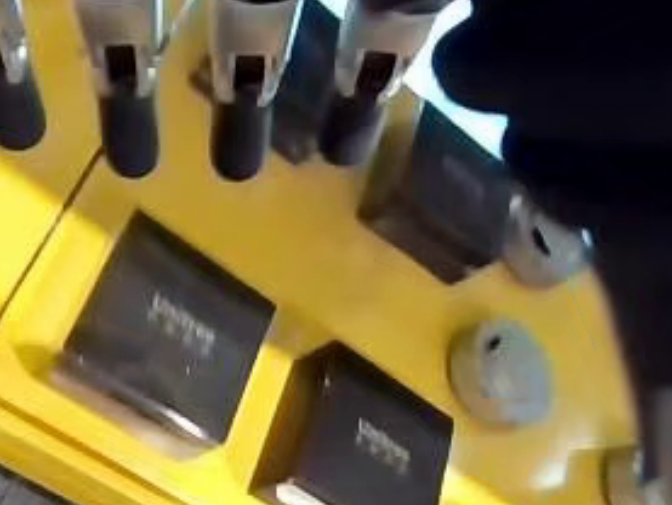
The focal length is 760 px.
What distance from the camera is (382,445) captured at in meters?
0.451

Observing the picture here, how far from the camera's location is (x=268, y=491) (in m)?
0.421

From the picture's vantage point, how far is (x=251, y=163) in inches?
7.57

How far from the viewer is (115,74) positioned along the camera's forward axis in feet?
0.477

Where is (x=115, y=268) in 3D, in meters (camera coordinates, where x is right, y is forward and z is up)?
(-0.115, 0.389, -0.007)

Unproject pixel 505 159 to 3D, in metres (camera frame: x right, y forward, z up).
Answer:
(0.014, 0.072, 0.008)

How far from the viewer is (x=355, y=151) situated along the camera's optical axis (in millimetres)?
201

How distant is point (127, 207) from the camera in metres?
0.434

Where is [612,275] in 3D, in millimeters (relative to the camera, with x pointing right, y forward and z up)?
(22, 67, -2)

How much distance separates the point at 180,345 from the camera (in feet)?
1.300

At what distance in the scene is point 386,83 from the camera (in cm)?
17.1

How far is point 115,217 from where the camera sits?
426 millimetres
